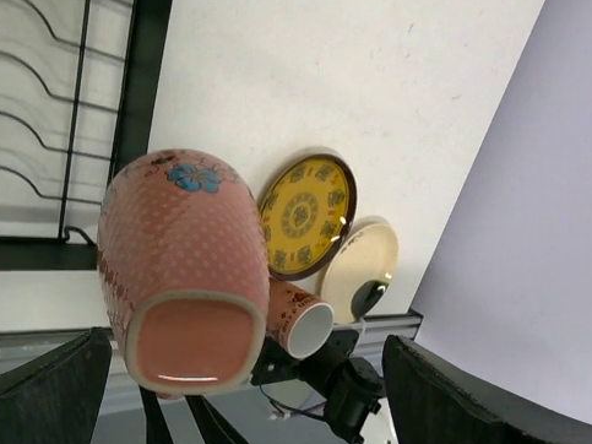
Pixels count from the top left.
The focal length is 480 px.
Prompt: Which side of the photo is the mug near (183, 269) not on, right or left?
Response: right

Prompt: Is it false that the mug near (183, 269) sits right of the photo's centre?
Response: yes

